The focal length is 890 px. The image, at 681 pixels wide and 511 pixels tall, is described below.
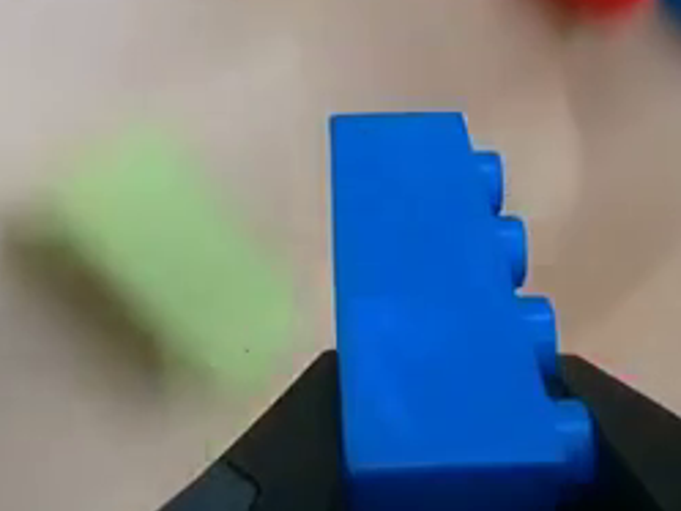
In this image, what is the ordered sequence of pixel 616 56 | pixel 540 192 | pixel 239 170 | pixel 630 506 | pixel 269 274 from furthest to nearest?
1. pixel 616 56
2. pixel 540 192
3. pixel 239 170
4. pixel 269 274
5. pixel 630 506

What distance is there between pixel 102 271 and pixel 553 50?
0.211m

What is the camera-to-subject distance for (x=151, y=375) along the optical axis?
225 millimetres

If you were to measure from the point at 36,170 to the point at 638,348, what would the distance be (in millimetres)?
261

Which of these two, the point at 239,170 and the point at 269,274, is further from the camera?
the point at 239,170

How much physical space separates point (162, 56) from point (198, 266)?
60 millimetres

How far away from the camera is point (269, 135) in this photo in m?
0.248

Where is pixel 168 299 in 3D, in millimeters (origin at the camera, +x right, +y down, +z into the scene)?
(-38, 10, 195)

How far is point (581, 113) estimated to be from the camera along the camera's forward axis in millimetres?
342

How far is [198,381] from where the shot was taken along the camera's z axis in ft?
0.766

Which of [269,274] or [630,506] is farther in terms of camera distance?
[269,274]

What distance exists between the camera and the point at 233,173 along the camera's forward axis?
0.240 meters

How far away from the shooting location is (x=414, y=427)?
3.09 inches

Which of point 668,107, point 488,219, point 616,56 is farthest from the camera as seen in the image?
point 668,107

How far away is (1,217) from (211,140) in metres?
0.060

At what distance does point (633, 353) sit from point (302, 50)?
201 mm

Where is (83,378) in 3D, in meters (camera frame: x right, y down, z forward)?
(-0.062, 0.029, 0.213)

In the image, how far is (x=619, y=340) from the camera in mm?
360

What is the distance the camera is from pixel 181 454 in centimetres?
23.0

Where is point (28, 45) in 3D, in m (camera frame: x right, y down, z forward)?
(-0.072, -0.049, 0.204)

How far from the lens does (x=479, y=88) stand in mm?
304

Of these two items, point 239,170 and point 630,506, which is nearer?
point 630,506
